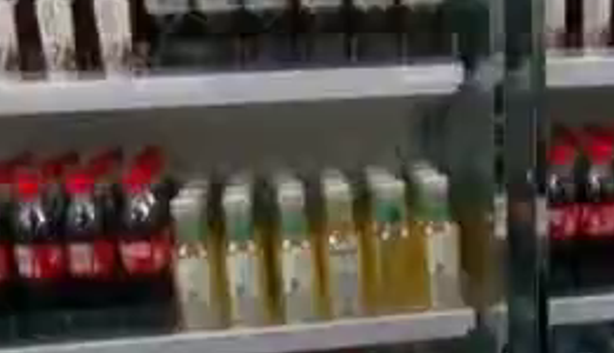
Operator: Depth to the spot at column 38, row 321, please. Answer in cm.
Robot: Approx. 115.6 cm.
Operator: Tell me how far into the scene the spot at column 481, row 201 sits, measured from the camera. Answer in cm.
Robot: Approx. 111.3 cm.
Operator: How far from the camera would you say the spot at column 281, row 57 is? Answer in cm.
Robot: Approx. 119.5 cm.
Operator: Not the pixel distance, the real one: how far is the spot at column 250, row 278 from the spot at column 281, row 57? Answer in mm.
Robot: Approx. 328 mm.
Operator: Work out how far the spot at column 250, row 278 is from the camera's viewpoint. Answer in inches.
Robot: Approx. 45.5 in.
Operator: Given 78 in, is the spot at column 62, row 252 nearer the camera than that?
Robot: Yes.
